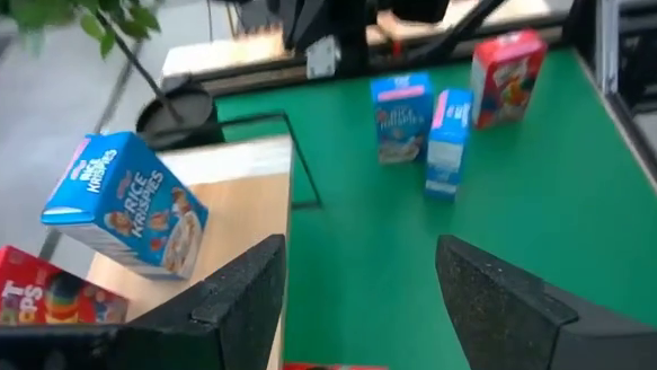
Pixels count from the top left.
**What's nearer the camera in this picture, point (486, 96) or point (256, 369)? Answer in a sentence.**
Checking point (486, 96) against point (256, 369), the one with less depth is point (256, 369).

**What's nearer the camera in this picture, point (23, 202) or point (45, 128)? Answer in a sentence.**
Checking point (23, 202) against point (45, 128), the one with less depth is point (23, 202).

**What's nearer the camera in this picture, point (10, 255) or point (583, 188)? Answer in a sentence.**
Checking point (10, 255) against point (583, 188), the one with less depth is point (10, 255).

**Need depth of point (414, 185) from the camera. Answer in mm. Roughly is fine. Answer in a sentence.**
The camera depth at point (414, 185) is 501 mm.

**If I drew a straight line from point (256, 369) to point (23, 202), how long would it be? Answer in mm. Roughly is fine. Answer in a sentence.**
The vector from point (256, 369) to point (23, 202) has a length of 2292 mm.

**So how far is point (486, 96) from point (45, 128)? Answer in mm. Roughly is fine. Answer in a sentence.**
The straight-line distance between point (486, 96) and point (45, 128) is 2479 mm.

